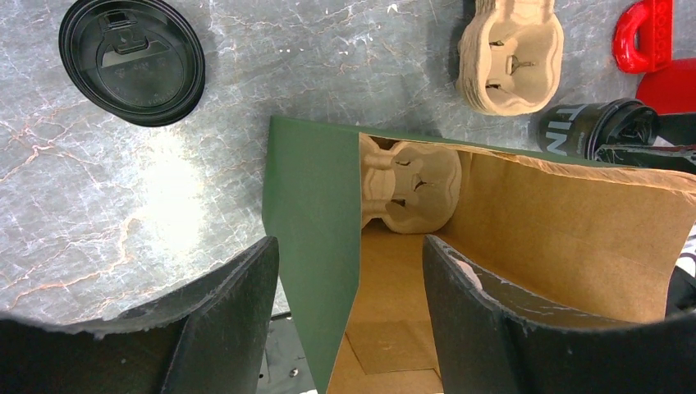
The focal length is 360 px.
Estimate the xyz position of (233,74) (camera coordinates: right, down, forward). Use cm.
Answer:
(-11.7, -12.1, 34.5)

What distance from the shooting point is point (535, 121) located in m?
0.477

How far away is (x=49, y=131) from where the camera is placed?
308 millimetres

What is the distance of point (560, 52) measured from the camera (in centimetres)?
37.1

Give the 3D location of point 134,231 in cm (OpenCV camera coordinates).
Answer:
(-21.8, 3.3, 35.0)

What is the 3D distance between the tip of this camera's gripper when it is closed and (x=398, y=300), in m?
0.118

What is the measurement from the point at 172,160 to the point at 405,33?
0.917 feet

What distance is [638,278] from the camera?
0.704ft

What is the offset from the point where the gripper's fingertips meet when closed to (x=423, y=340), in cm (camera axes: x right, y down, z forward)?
(4.1, 6.2, 5.1)

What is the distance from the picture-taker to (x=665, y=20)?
47.7 cm

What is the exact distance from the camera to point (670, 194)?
0.199 metres

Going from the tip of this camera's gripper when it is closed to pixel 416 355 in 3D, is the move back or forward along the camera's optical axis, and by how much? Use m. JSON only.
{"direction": "forward", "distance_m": 0.037}

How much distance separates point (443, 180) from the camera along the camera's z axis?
0.403m

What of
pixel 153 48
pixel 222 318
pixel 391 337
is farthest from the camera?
pixel 153 48

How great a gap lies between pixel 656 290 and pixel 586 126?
0.234m

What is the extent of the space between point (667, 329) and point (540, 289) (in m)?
0.268

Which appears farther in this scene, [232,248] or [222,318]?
[232,248]

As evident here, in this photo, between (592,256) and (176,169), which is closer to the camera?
(592,256)

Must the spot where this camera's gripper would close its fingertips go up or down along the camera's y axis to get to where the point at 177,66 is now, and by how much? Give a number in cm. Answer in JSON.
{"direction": "up", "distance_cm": 12.5}

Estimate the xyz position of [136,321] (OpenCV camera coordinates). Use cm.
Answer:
(-4.1, 2.3, 6.6)

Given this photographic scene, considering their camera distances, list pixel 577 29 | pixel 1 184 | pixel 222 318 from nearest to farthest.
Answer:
1. pixel 222 318
2. pixel 1 184
3. pixel 577 29

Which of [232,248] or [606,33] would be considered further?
[606,33]

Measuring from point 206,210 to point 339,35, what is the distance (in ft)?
0.749

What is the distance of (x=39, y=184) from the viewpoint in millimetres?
316

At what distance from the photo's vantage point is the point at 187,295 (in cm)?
8.5

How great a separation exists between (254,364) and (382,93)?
339mm

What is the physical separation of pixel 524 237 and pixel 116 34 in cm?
35.4
